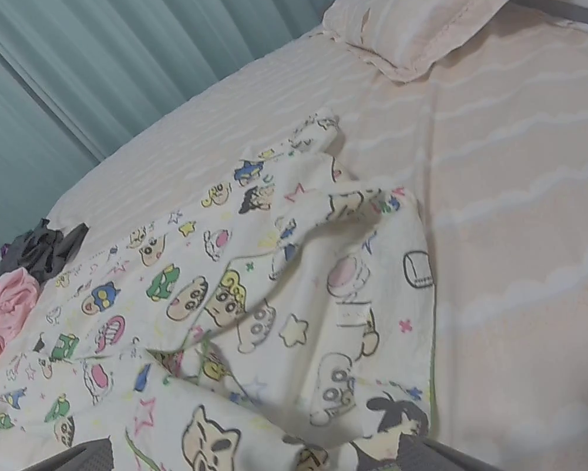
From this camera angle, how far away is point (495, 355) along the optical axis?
144 millimetres

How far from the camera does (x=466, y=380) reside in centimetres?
14.1

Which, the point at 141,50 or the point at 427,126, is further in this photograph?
the point at 141,50

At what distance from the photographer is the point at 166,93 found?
1445 mm

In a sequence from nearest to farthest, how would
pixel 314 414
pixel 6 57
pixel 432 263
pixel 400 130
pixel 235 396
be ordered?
pixel 314 414, pixel 235 396, pixel 432 263, pixel 400 130, pixel 6 57

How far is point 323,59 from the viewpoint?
670 mm

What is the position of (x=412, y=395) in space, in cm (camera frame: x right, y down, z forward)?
(5.9, 7.4, 13.1)

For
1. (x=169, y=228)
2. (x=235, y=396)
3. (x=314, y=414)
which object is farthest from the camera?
(x=169, y=228)

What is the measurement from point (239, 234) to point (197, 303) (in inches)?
3.13

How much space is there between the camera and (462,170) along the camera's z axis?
253 mm

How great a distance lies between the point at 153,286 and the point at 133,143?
1.138 m

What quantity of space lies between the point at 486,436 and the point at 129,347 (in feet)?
0.989

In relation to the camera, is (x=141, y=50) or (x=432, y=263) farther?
(x=141, y=50)

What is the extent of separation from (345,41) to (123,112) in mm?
1308

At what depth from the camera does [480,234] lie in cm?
20.2

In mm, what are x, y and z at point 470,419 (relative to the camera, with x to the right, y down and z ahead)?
(93, 87, 126)

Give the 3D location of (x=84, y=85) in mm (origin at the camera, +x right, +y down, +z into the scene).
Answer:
(-1057, -844, 1327)

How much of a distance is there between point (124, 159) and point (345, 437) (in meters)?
1.207

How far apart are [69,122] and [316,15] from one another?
55.63 inches

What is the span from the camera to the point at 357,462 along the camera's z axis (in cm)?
10.4

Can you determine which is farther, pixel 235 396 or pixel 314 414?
pixel 235 396

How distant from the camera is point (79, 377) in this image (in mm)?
253

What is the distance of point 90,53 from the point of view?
124.2cm
